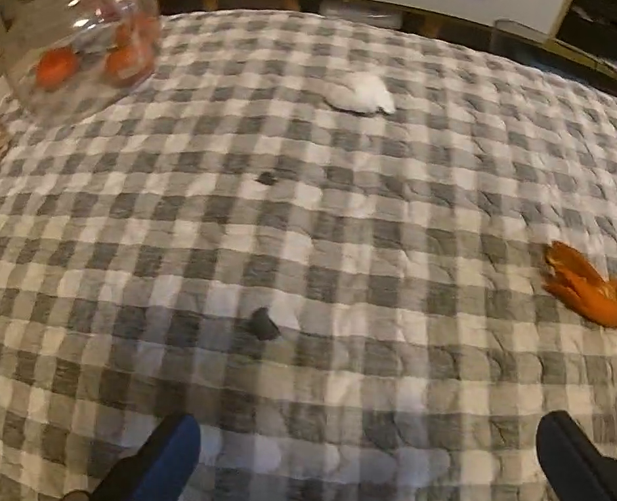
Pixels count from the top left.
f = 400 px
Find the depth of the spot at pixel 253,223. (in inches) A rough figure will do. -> Estimated at 8 inches.
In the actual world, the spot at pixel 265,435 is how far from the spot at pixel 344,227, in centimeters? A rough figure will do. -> Looks like 11 centimeters.
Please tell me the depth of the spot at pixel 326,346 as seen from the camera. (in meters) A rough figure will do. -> It's about 0.18 meters away.
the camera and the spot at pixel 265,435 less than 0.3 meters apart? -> yep
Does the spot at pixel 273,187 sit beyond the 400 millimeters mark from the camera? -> nope
